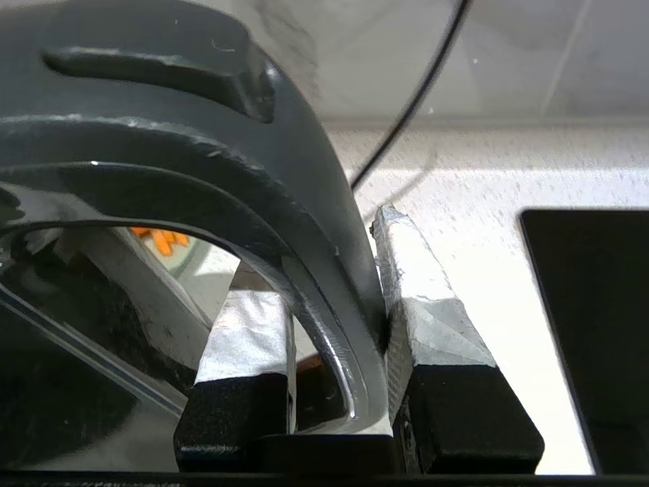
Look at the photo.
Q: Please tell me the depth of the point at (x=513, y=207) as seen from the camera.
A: 41.6 centimeters.
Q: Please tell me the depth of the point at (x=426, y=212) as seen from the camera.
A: 41.8 centimeters.
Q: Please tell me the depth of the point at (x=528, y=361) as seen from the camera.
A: 32.2 centimeters.
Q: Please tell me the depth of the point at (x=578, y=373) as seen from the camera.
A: 31.1 centimeters.
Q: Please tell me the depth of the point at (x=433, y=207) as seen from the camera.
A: 42.1 centimeters.
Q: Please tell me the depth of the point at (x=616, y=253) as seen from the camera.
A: 37.8 centimeters.
